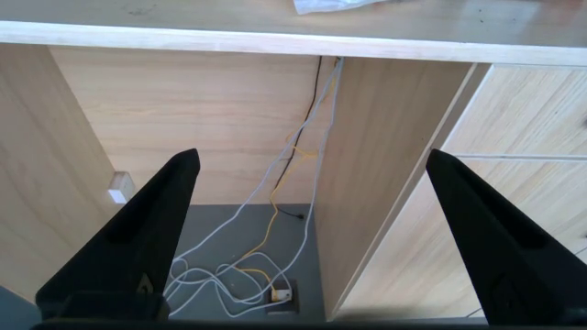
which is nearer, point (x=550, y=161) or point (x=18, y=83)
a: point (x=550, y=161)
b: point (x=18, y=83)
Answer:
a
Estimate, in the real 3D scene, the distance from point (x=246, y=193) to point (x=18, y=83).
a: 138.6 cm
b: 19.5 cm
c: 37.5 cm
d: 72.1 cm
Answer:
d
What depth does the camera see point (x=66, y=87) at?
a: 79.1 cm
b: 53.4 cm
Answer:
a
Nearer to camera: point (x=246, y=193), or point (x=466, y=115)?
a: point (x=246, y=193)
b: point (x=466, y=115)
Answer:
b
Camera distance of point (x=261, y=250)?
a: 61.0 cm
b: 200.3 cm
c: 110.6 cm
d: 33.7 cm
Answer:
c
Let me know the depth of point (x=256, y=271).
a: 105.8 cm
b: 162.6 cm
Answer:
a
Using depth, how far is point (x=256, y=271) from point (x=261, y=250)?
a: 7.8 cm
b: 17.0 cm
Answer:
a
